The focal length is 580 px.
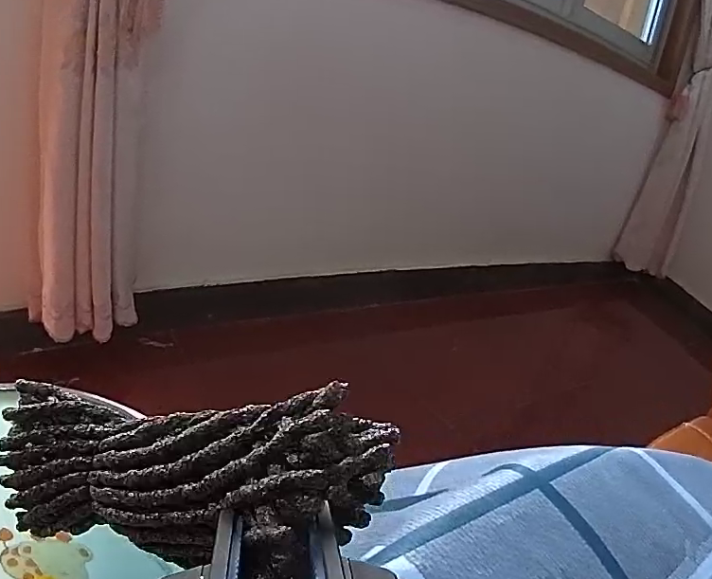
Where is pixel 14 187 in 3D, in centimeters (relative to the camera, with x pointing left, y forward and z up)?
(61.9, 94.1, 21.1)

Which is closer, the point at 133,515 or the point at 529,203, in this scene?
the point at 133,515

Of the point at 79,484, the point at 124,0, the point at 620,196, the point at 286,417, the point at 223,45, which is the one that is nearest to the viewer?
the point at 286,417

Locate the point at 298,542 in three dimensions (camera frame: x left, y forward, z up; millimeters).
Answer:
(10, 103, -48)

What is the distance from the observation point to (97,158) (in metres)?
0.901

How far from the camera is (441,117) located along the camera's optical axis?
148.9 cm

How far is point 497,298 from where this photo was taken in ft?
6.613

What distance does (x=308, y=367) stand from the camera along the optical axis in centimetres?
138.9

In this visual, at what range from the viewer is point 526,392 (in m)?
1.559

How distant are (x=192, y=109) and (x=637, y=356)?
1711 mm

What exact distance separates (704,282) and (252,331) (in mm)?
1996

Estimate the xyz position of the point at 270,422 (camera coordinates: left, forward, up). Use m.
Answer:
(0.018, 0.119, -0.028)

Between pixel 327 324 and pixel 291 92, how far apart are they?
63.5 cm

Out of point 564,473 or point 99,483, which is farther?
point 564,473

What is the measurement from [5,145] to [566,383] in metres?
1.566

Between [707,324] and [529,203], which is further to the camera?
[707,324]

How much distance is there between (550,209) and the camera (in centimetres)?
196.0

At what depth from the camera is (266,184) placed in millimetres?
1310

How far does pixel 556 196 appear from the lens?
1.946 m

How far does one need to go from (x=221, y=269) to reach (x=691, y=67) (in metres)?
2.000

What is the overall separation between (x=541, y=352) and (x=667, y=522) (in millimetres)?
1525

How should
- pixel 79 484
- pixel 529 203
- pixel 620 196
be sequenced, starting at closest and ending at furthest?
pixel 79 484 → pixel 529 203 → pixel 620 196

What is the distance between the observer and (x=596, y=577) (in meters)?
0.249
